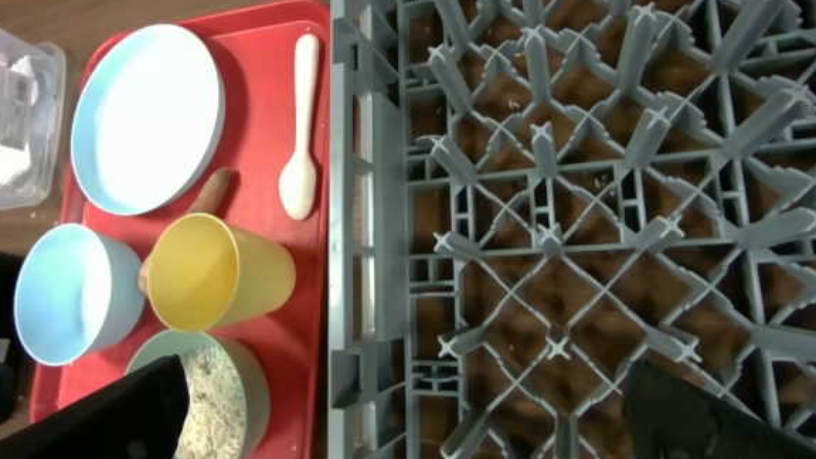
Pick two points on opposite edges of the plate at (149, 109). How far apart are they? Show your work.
True size ≈ 18.3 cm
Edge pixels: (111, 213), (185, 30)
Size in pixels = √((185 - 111)² + (213 - 30)²) = 197 px
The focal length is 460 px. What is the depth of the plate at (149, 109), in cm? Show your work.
Distance from the camera = focal length × true size / size in pixels = 460 × 18.3 / 197 = 42.7 cm
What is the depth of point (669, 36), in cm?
28.1
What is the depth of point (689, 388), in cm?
7.7
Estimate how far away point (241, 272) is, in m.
0.284
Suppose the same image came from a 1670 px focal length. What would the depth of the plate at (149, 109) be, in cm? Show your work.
Distance from the camera = focal length × true size / size in pixels = 1670 × 18.3 / 197 = 155.1 cm
